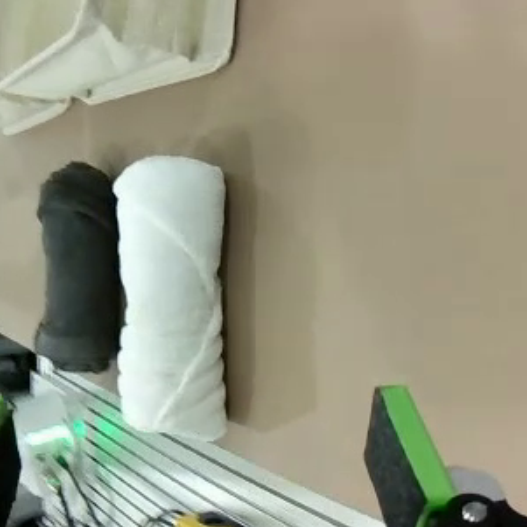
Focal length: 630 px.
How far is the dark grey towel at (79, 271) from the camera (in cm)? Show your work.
Real size ≈ 20.6 cm
Edges: (78, 370), (81, 163)
Apparent size = √((81 - 78)² + (370 - 163)²) = 207 px
Distance from the camera = focal length · real size / apparent size = 630 · 20.6 / 207 = 62.7 cm
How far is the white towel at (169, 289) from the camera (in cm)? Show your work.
Real size ≈ 20.4 cm
Edges: (169, 158), (169, 433)
Apparent size = 433 - 158 = 275 px
Distance from the camera = focal length · real size / apparent size = 630 · 20.4 / 275 = 46.7 cm
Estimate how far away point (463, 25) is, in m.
0.319
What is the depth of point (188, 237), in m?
0.456
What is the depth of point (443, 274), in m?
0.338
